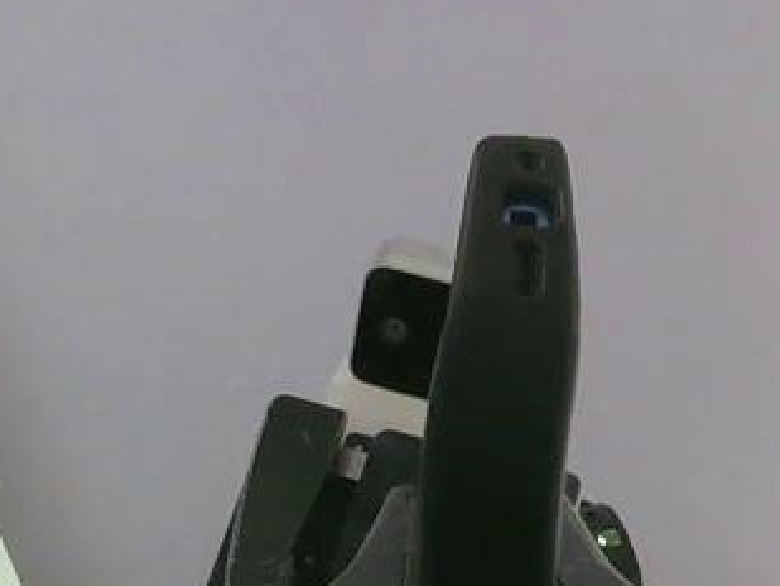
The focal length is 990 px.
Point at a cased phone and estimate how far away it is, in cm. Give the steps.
Pixel: (508, 428)
Edges: (421, 551), (554, 562)
Size in the image = √((554 - 421)² + (562 - 551)²) = 133 px
True size ≈ 1.2 cm
Distance from the camera = focal length × true size / size in the image = 990 × 1.2 / 133 = 8.9 cm
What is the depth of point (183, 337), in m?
0.801
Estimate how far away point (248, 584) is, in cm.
23.3
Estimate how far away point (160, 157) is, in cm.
77.0
